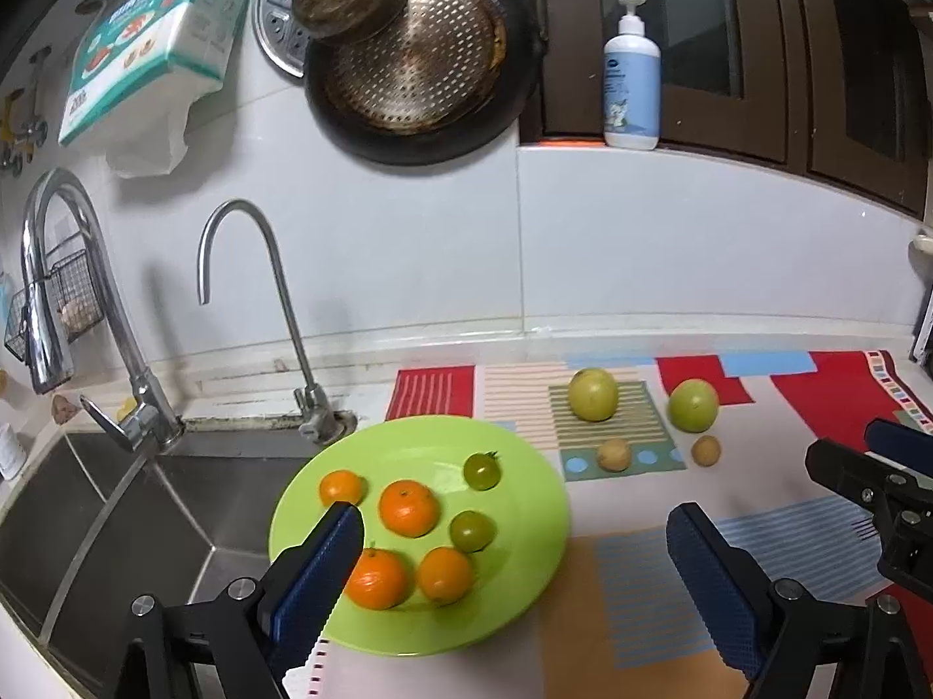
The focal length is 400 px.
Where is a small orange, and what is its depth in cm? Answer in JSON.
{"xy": [408, 507], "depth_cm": 25.4}
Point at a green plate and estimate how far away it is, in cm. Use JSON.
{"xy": [426, 451], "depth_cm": 33.6}
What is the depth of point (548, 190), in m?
0.361
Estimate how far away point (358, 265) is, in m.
0.394
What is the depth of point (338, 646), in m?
0.192
